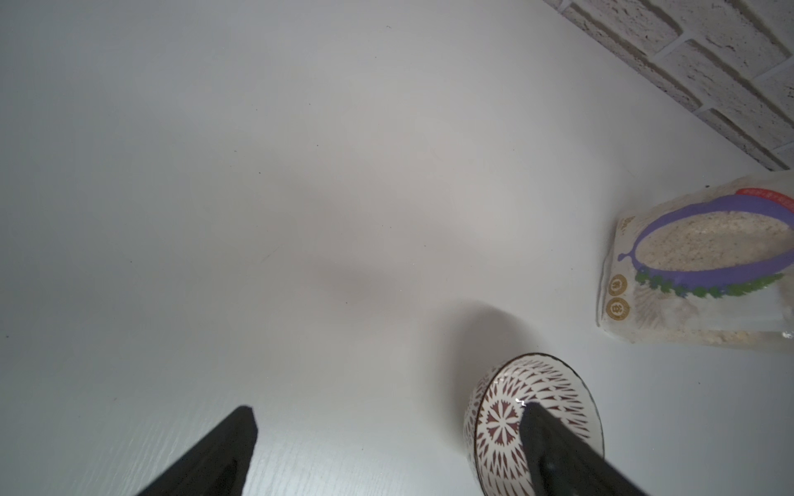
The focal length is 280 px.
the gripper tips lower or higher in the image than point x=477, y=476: higher
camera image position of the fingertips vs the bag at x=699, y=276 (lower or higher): lower
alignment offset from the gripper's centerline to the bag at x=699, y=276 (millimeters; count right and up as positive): 273, -40
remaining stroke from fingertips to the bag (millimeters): 149
